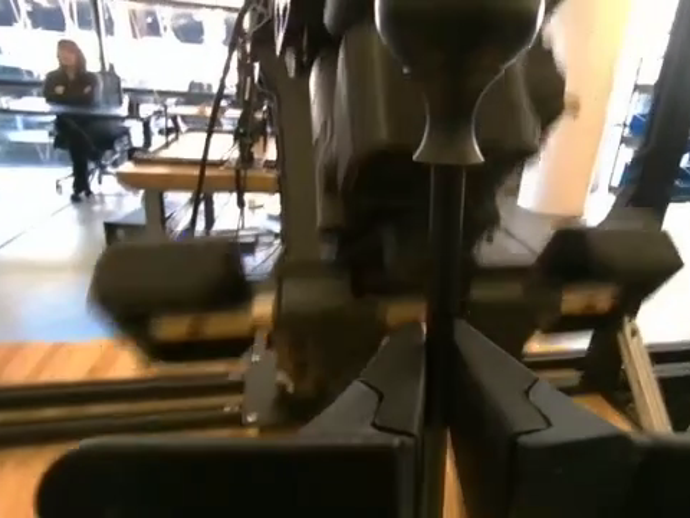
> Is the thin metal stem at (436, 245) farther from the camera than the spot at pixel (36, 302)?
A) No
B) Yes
A)
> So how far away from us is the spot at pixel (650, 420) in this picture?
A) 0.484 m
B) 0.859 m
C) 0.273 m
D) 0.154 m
A)
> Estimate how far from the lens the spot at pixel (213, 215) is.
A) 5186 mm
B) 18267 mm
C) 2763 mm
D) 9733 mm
C)
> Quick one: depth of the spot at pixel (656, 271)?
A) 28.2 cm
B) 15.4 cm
B)
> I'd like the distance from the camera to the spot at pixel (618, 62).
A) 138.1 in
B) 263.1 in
A)
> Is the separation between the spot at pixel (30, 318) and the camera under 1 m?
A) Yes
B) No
B)
